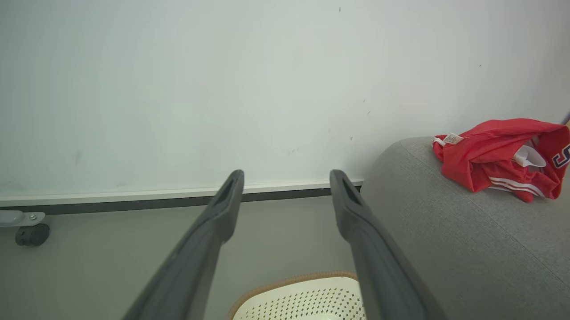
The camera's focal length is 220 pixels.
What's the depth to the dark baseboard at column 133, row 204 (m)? 0.641 metres.
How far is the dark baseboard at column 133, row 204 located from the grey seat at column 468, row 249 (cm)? 85.4 centimetres.
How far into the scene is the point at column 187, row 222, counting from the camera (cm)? 65.5 centimetres.
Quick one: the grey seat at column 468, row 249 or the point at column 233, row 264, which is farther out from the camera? The point at column 233, row 264.
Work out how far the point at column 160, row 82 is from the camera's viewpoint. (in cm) 48.4 centimetres.
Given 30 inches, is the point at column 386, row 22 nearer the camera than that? Yes.
